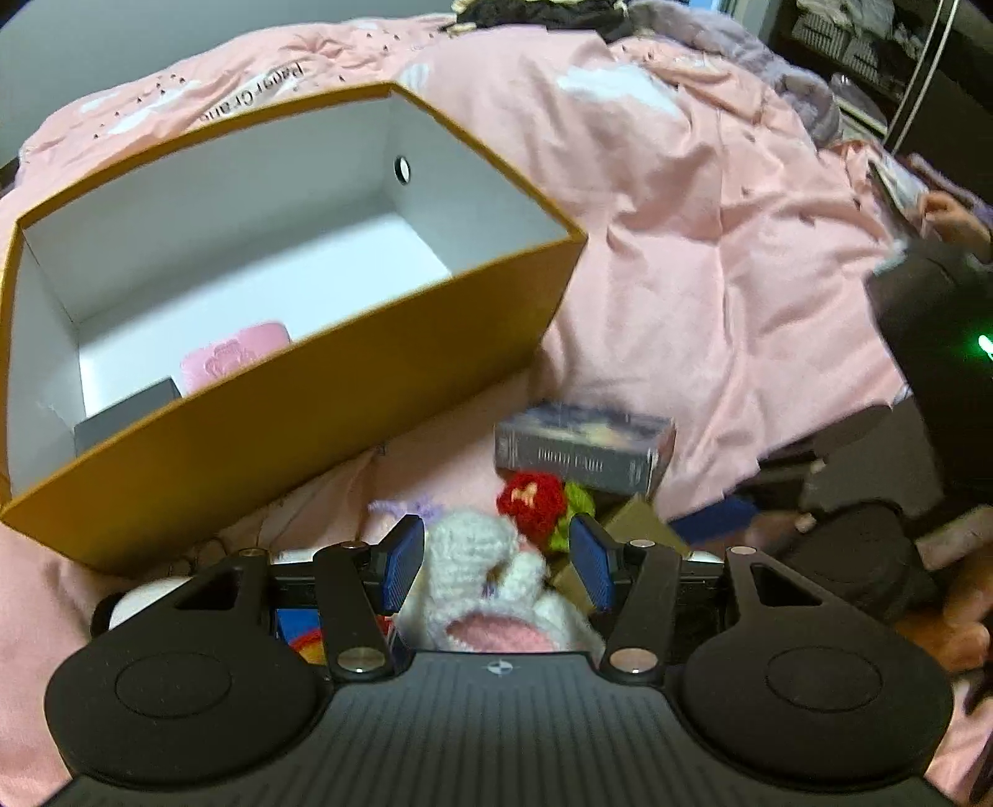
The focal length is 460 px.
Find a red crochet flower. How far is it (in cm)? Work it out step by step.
Location: (532, 500)
Edges: (506, 485), (558, 519)
Span in pixels = sqrt((558 - 506)^2 + (519 - 485)^2) = 62 px
Actual span ≈ 3.2 cm
Distance from the camera = focal length * actual span / span in pixels = 460 * 3.2 / 62 = 23.7 cm
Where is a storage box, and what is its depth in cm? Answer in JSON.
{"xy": [346, 216], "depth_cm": 35.3}
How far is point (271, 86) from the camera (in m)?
0.481
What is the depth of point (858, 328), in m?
0.226
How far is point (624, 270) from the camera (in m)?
0.300
